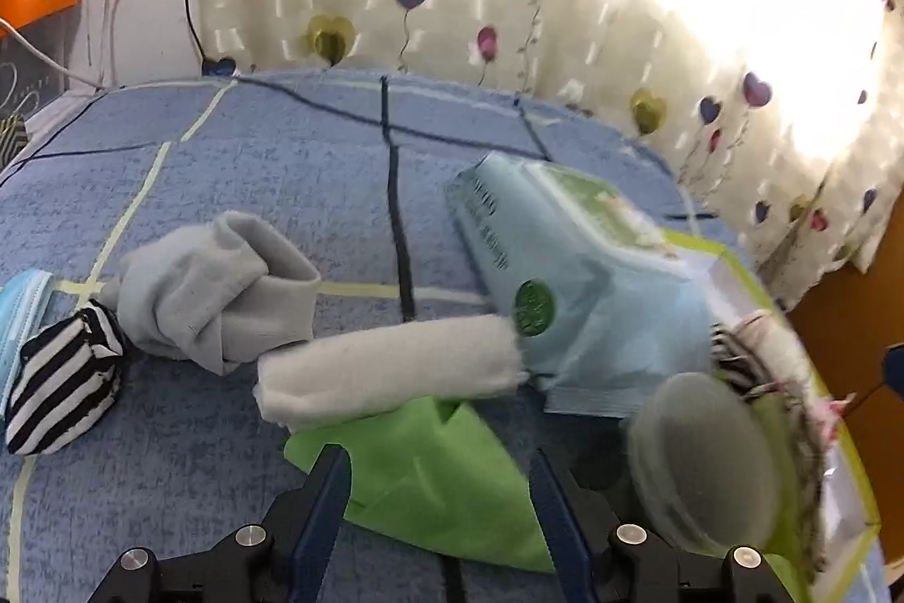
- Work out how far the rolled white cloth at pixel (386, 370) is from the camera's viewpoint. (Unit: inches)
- about 5 in
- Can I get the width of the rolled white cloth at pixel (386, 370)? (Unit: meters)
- about 0.03 m
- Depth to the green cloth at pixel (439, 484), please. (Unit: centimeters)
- about 13 cm
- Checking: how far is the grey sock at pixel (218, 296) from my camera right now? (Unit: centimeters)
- about 12 cm
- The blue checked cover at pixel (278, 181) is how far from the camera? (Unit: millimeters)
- about 235 mm
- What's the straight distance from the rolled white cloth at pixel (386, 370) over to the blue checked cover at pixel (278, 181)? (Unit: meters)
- about 0.17 m
